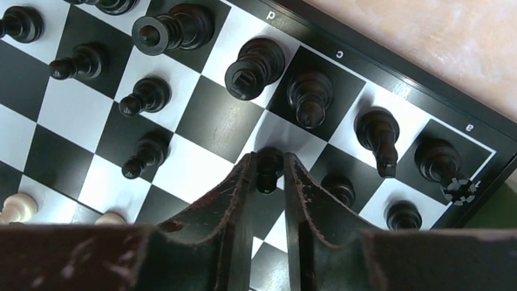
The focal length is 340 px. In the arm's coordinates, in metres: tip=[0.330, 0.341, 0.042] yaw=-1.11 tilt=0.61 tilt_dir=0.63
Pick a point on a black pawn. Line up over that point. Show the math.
Black pawn: at (268, 172)
Going straight down, the gripper lands at: (270, 160)
Error right in the picture ≈ 0.000 m
Error up in the picture ≈ -0.004 m
Picture right, in the arm's axes = (cos(yaw), sin(yaw)) = (cos(-1.11), sin(-1.11)) = (0.445, -0.896)
Picture up, in the arm's axes = (-sin(yaw), cos(yaw)) = (0.896, 0.445)
Move = error right × picture right + error up × picture up = 0.000 × (0.445, -0.896) + (-0.004) × (0.896, 0.445) = (-0.004, -0.002) m
Goal = tip + move = (0.330, 0.341) + (-0.004, -0.002) = (0.326, 0.339) m
Length of the move = √((-0.004)² + (-0.002)²) = 0.004 m
Lined up before the move (within 0.02 m)? 0.004 < 0.02, so yes
